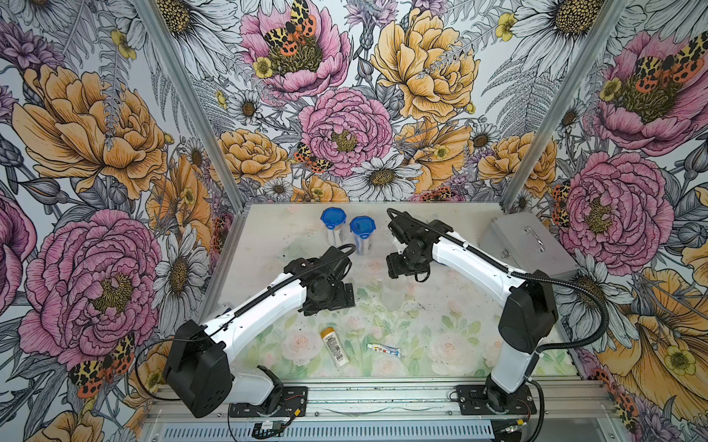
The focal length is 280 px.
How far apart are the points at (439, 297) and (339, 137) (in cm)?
67.5
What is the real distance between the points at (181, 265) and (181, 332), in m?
0.535
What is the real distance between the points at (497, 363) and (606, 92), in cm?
78.2
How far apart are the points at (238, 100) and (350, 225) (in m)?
0.556
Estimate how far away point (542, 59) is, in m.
0.837
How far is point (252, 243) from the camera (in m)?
1.107
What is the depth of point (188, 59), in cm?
83.3
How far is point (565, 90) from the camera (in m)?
0.879
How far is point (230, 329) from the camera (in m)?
0.445
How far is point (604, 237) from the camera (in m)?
0.776
